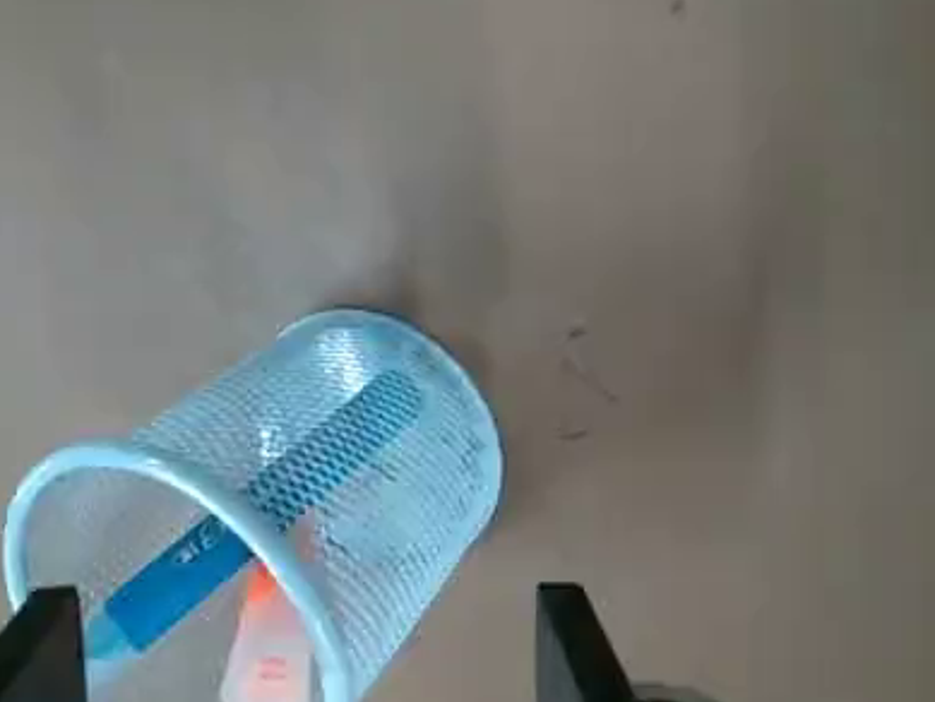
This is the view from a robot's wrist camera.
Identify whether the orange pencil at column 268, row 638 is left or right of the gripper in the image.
left
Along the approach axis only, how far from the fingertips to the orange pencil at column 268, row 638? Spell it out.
eight centimetres
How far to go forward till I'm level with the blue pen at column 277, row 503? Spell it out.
three centimetres
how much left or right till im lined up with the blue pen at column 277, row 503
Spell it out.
left one centimetre
